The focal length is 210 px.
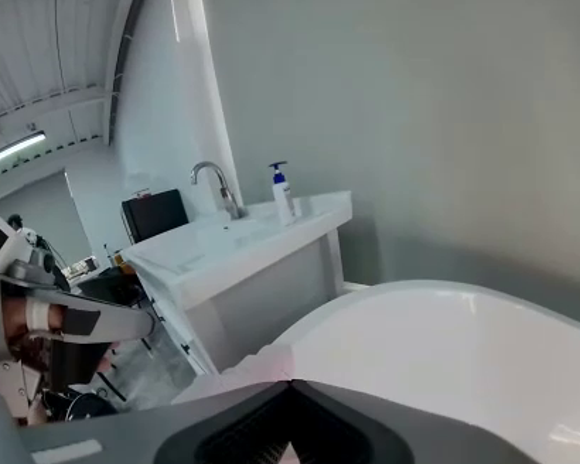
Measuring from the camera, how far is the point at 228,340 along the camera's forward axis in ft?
1.160

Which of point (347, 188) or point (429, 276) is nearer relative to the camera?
point (429, 276)

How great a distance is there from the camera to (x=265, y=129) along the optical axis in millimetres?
922

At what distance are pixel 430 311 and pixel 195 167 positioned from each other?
854 millimetres

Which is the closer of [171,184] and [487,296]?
[487,296]

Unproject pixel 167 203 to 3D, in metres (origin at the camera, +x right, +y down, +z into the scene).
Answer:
(-0.852, -0.229, 1.417)

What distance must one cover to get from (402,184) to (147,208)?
4.813ft

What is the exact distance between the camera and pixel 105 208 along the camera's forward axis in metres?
3.499

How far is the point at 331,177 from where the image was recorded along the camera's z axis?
30.35 inches

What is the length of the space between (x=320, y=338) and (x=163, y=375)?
1.447 metres

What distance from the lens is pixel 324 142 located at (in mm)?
750

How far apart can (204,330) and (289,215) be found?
0.372 m

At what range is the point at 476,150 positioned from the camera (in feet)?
1.451

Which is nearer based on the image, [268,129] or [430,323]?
[430,323]

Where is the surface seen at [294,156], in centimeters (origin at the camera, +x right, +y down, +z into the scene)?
(1.9, -30.2, 85.7)

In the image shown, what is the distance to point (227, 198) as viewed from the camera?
34.22 inches

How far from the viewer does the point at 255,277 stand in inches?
16.08
